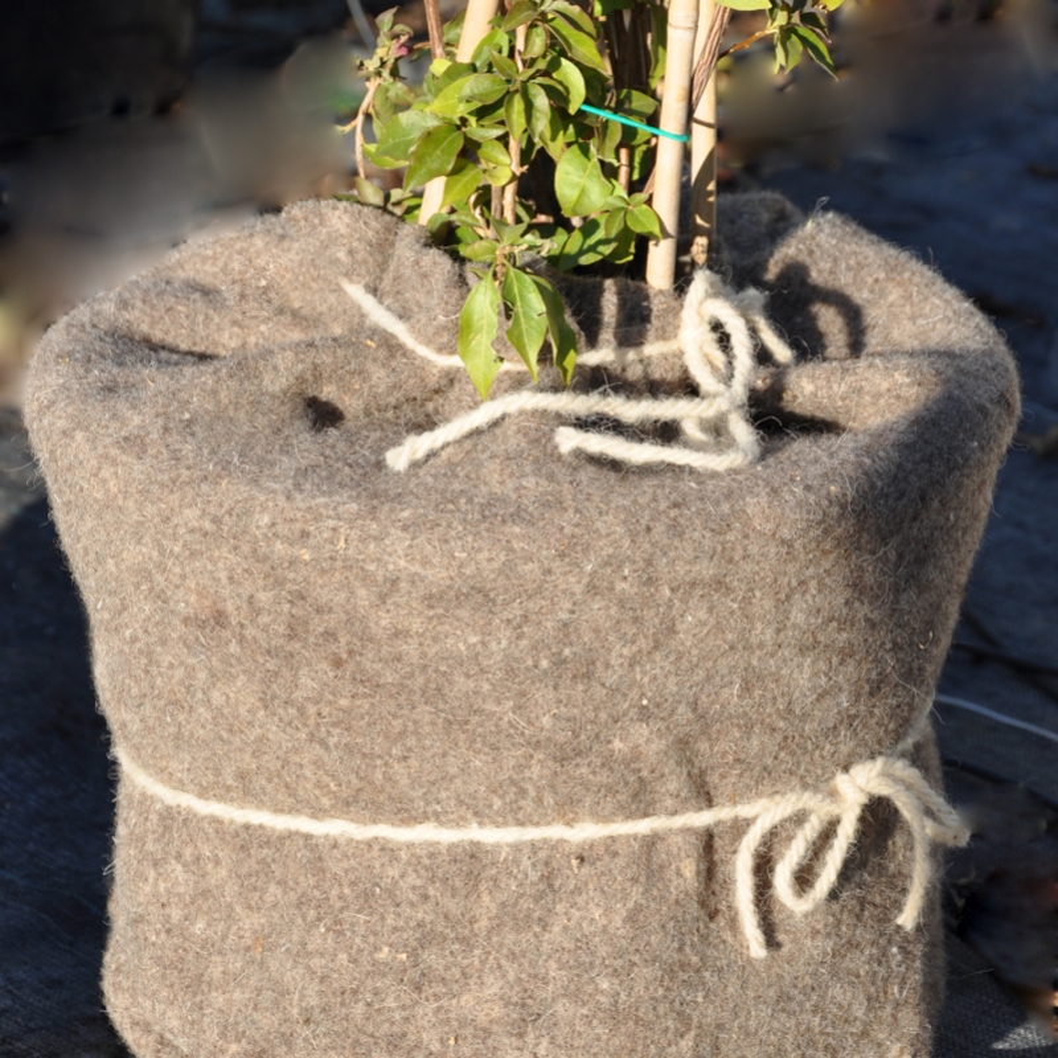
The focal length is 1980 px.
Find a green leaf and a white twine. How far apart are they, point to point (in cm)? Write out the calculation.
Green leaf: pixel (480, 333), depth ~ 88.3 cm
White twine: pixel (763, 816), depth ~ 88.1 cm
Gap across the image ~ 24.9 cm
Depth gap = 88.3 - 88.1 = 0.2 cm
Distance = sqrt(gap across the image**2 + depth gap**2) = sqrt(24.9**2 + 0.2**2) = 24.9 cm
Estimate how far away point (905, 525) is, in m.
0.869
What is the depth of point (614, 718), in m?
0.845
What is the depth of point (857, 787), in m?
0.897
